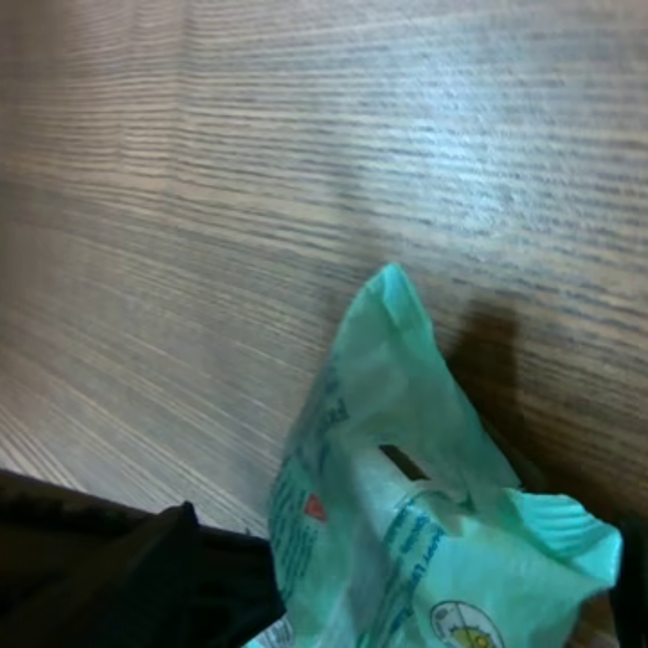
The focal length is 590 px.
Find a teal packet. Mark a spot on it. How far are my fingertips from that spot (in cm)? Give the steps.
Where the fingertips would meet: pixel (401, 537), depth ~ 9.5 cm
Teal packet: pixel (431, 557), depth ~ 9.3 cm
Forward = object depth - fingertip depth = 9.3 - 9.5 = -0.2 cm
Right of the fingertips ~ 0.5 cm
Down from the fingertips ~ 0.3 cm
Distance = sqrt(forward**2 + right**2 + down**2) = sqrt((-0.2)**2 + 0.5**2 + 0.3**2) = 0.6 cm
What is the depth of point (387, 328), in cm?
11.8
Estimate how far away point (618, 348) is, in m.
0.112
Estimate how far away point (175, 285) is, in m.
0.205
